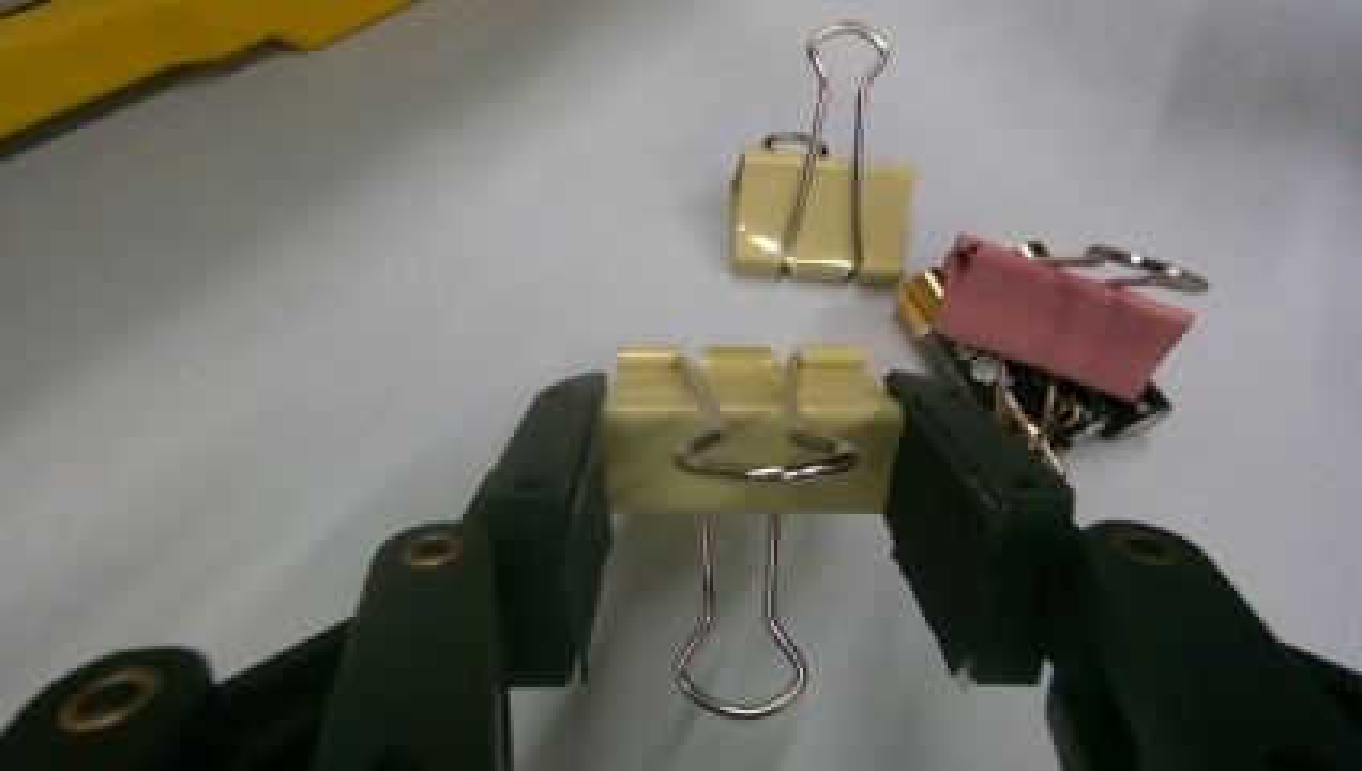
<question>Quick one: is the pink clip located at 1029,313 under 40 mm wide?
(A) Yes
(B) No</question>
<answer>A</answer>
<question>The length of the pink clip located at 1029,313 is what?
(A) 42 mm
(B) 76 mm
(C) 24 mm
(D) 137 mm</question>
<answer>A</answer>
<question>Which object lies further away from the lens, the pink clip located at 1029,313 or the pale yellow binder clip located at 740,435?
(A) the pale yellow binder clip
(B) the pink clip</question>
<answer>B</answer>
